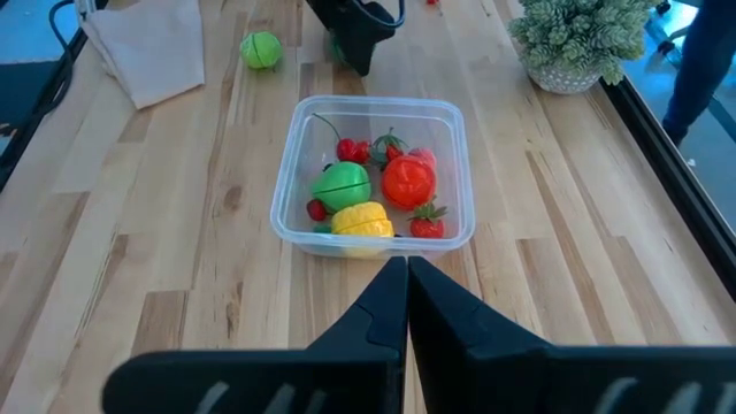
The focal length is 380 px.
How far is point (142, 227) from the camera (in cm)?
37.7
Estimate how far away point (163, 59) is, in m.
0.512
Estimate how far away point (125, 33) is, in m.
0.544
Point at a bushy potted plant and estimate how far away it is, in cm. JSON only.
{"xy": [576, 35], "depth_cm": 40.1}
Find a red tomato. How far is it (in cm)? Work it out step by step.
Location: (407, 179)
Endpoints: (408, 155), (408, 209)
Apparent size = 209 - 155 = 54 px
Physical size ≈ 5.3 cm
Distance from the camera = focal length × physical size / apparent size = 380 × 5.3 / 54 = 37.3 cm
